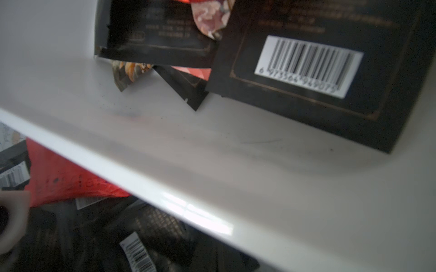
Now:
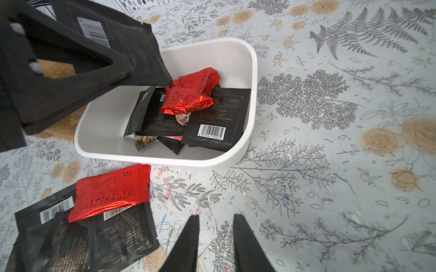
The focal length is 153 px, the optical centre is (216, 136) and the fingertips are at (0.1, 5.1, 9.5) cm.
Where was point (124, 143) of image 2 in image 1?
[99, 72]
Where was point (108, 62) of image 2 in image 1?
out of view
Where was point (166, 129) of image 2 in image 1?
[168, 45]
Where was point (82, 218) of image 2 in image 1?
[40, 205]
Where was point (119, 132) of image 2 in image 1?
[86, 44]
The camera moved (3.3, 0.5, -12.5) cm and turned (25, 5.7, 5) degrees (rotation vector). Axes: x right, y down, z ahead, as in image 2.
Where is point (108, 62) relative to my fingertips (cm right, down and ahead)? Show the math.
Same point in image 1: out of view, so can't triangulate
Depth by eye ≈ 12.7 cm
Right of the camera ≈ -9.0 cm
Down from the camera ≈ -5.7 cm
From the fingertips = (right, down, depth) − fingertips = (-9.0, -5.7, 12.7) − (0.1, 5.1, 9.5) = (-9.1, -10.8, 3.2) cm
Between the fingers? no
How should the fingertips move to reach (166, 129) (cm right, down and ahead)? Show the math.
Same point in image 1: (168, 45)
Lens distortion: small
Corrected for the turn = (168, 45) rotated by (-25, -5.7, -5) degrees = (154, 123)
Disparity in x = 154 − 166 = -12 px
Pixels from centre = 154 − 216 = -62 px
Depth = (focal length × move right − pixels from centre × move ahead) / disparity = (153 × 3.3 − (-62) × (-12.5)) / (-12) = (504.9 − 775) / (-12) = -270.1 / (-12) = 22.5 cm
Right of the camera = (x − centre x) × depth / focal length = (166 − 216) × 22.5 / 153 = -7.4 cm
Down from the camera = (y − centre y) × depth / focal length = (129 − 136) × 22.5 / 153 = -1.0 cm
From the fingertips = (right, down, depth) − fingertips = (-7.4, -1.0, 22.5) − (0.1, 5.1, 9.5) = (-7.5, -6.1, 13.0) cm
Between the fingers? no
